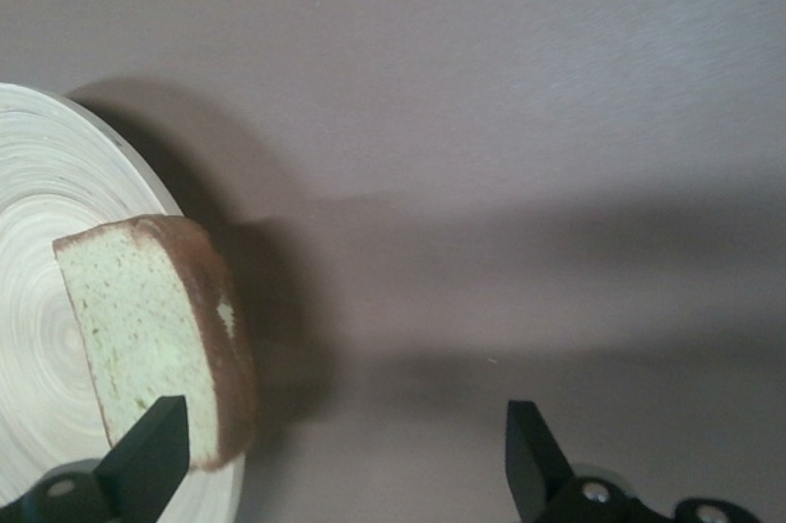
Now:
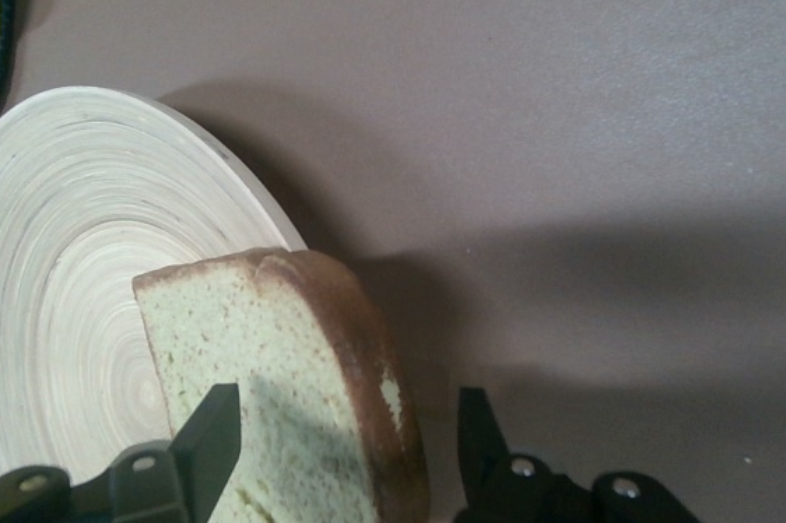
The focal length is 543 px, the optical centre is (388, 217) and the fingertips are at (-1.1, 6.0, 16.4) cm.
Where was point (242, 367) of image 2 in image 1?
[131, 303]
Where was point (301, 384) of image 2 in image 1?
[167, 310]
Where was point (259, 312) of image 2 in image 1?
[139, 261]
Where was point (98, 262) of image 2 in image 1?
[25, 229]
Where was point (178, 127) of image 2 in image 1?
[81, 120]
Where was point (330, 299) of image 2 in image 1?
[183, 249]
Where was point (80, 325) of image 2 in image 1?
[11, 283]
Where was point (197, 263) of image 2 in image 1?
[98, 227]
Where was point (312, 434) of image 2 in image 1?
[175, 345]
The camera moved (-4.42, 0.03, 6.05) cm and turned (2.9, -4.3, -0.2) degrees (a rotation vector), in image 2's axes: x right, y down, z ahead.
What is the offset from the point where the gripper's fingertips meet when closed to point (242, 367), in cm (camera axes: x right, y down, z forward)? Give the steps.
Match in image 1: (131, 303)
Lens distortion: small
Corrected for the turn = (131, 303) rotated by (-2.9, 4.3, 0.2) degrees = (177, 327)
Parallax in x = 177 - 242 = -65 px
Pixels from centre = 177 - 388 = -211 px
Depth = (focal length · move right - pixels from centre · move ahead) / parallax = (543 · (-4.42) - (-211) · 6.05) / (-65) = (-2400.06 - (-1276.55)) / (-65) = -1123.51 / (-65) = 17.3 cm
Right of the camera = (x - centre x) · depth / focal length = (242 - 388) · 17.3 / 543 = -4.7 cm
Down from the camera = (y - centre y) · depth / focal length = (367 - 217) · 17.3 / 543 = 4.8 cm
From the fingertips = (right, down, depth) - fingertips = (-4.7, 4.8, 17.3) - (-1.1, 6.0, 16.4) = (-3.6, -1.2, 0.9) cm
Is that point where the fingertips would close? maybe
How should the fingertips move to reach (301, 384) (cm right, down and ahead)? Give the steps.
Match in image 1: (167, 310)
Lens distortion: small
Corrected for the turn = (167, 310) rotated by (-2.9, 4.3, 0.2) degrees = (211, 335)
Parallax in x = 211 - 301 = -90 px
Pixels from centre = 211 - 388 = -177 px
Depth = (focal length · move right - pixels from centre · move ahead) / parallax = (543 · (-4.42) - (-177) · 6.05) / (-90) = (-2400.06 - (-1070.85)) / (-90) = -1329.21 / (-90) = 14.8 cm
Right of the camera = (x - centre x) · depth / focal length = (301 - 388) · 14.8 / 543 = -2.4 cm
Down from the camera = (y - centre y) · depth / focal length = (384 - 217) · 14.8 / 543 = 4.6 cm
From the fingertips = (right, down, depth) - fingertips = (-2.4, 4.6, 14.8) - (-1.1, 6.0, 16.4) = (-1.3, -1.4, -1.6) cm
Is that point where the fingertips would close? maybe
